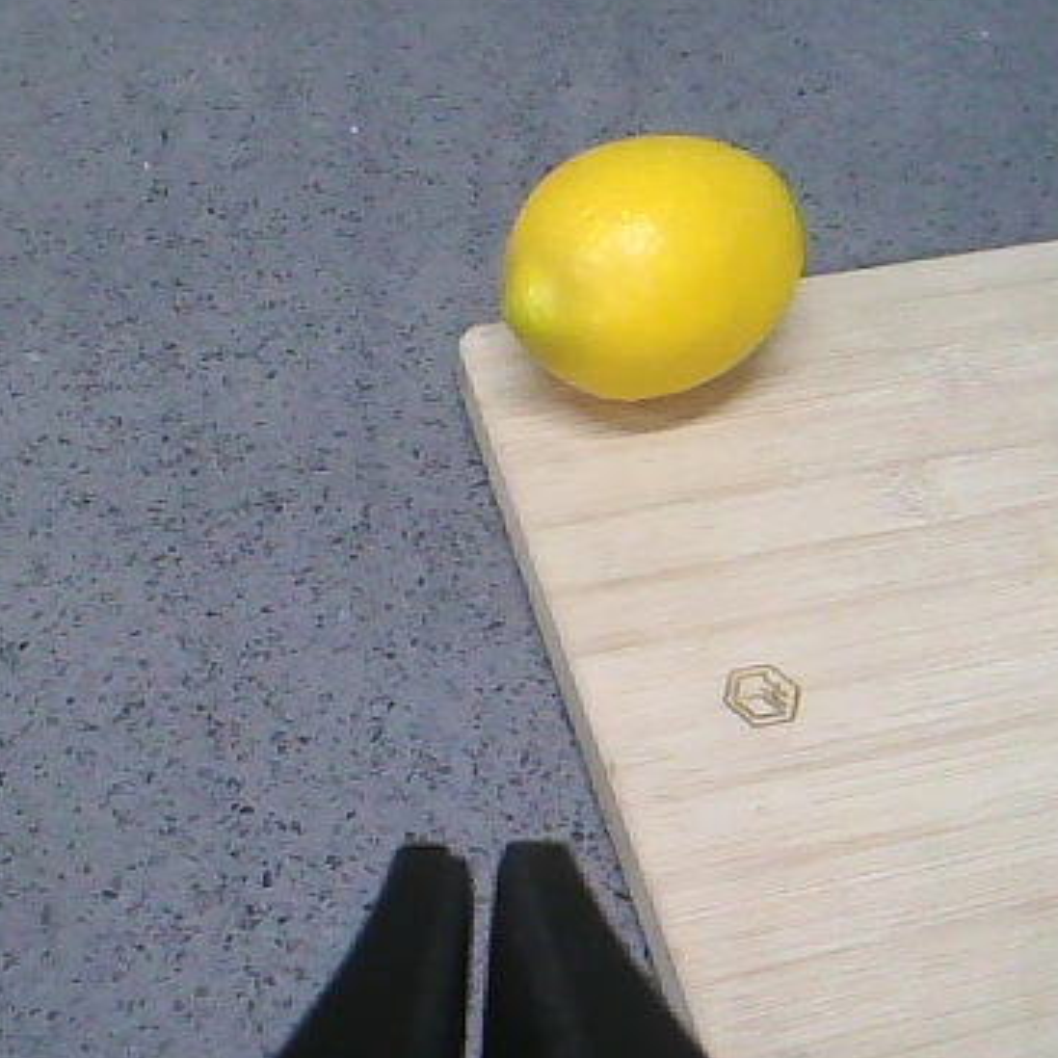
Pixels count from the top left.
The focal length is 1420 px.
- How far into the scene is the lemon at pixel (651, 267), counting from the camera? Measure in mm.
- About 336 millimetres.
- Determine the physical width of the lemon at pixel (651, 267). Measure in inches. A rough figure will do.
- About 3 inches.
